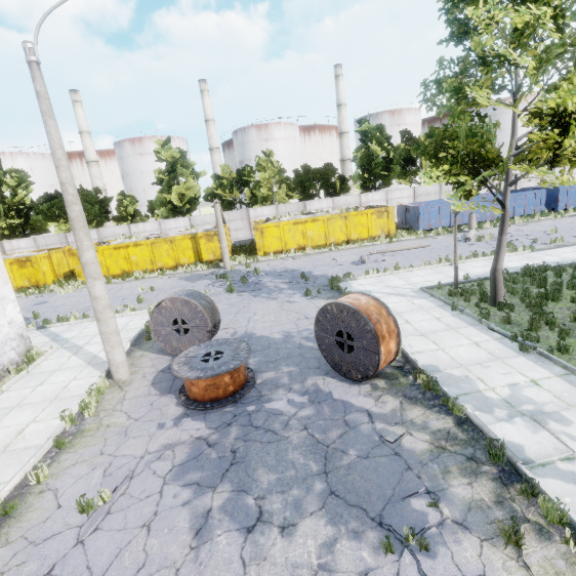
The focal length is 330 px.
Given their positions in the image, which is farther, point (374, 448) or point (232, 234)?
point (232, 234)

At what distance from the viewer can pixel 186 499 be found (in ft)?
18.9

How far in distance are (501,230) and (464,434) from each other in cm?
752

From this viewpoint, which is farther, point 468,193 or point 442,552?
point 468,193

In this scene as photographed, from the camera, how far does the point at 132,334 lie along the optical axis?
44.7 feet

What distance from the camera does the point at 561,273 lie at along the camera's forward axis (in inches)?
524

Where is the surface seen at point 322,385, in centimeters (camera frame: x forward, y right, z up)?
(837, 88, -245)

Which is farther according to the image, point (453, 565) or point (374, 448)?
point (374, 448)

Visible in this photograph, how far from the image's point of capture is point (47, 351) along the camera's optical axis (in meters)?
13.1

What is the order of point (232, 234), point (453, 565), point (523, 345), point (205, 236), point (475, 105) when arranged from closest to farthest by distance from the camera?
point (453, 565), point (523, 345), point (475, 105), point (205, 236), point (232, 234)

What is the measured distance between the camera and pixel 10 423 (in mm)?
8650

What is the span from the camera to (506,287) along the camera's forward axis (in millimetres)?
12549

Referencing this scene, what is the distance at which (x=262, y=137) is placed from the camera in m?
58.2

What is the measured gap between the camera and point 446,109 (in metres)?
10.8

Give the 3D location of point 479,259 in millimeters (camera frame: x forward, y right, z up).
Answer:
(17389, 10282, 1544)

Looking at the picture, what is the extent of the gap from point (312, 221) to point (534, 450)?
73.5 feet

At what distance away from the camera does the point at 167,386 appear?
30.6 ft

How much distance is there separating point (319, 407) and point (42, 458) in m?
6.02

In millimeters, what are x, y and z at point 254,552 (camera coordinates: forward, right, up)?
(4768, -460, -3701)

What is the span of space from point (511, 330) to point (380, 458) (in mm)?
6535

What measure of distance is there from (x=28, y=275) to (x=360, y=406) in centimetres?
2803

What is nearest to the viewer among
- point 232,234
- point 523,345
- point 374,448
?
point 374,448

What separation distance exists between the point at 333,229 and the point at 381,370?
19441 millimetres
